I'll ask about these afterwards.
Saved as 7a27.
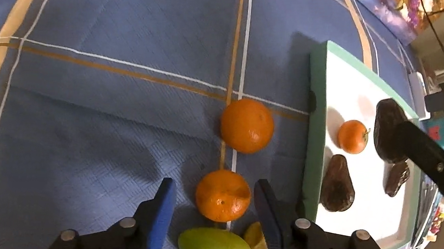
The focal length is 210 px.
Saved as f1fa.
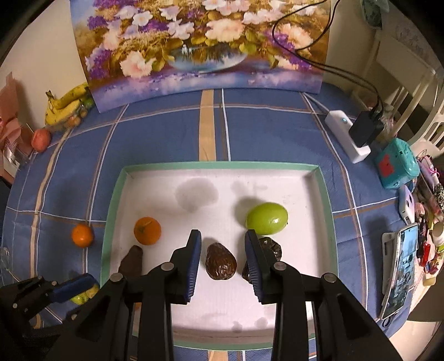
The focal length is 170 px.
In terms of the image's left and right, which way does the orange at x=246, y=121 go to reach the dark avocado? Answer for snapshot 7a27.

Right.

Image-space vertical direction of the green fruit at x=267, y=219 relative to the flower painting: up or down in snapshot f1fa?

Down.

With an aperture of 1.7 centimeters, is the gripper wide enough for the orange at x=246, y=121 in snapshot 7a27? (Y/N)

N.

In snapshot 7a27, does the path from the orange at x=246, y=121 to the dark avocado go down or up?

Down.

